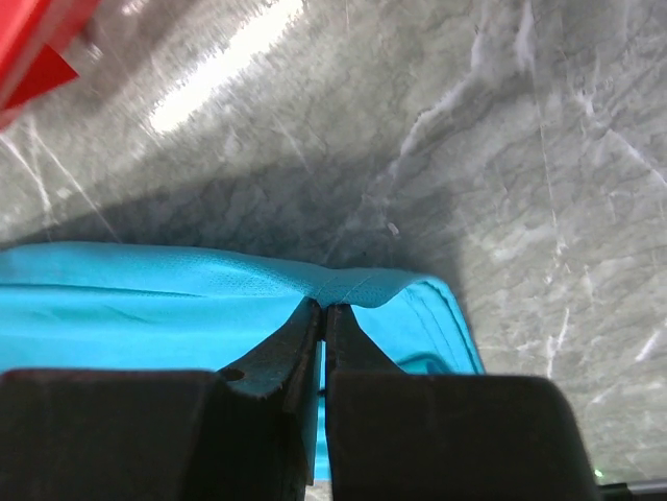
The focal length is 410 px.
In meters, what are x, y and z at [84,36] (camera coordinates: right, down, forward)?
(-0.103, -0.085, 0.162)

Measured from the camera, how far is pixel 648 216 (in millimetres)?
170

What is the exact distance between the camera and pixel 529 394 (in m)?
0.033

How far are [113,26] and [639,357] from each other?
0.298 meters

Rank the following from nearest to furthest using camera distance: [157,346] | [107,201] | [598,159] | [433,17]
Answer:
1. [433,17]
2. [598,159]
3. [107,201]
4. [157,346]

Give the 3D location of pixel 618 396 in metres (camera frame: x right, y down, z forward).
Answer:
(0.166, 0.088, 0.243)

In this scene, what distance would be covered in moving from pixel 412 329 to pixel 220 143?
0.138m

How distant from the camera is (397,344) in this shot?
23.6 cm

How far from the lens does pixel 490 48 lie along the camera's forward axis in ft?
0.466

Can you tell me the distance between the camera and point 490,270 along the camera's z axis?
0.202 metres

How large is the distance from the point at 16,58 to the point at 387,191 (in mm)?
133

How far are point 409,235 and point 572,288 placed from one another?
0.280ft

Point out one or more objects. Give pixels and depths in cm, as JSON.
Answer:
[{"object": "teal cloth", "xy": [156, 303], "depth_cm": 21.0}]

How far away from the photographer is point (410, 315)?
0.720 ft

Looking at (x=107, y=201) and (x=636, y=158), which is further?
(x=107, y=201)

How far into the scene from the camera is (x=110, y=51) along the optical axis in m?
0.165

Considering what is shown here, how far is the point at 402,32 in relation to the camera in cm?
14.4

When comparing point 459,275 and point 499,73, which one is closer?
point 499,73
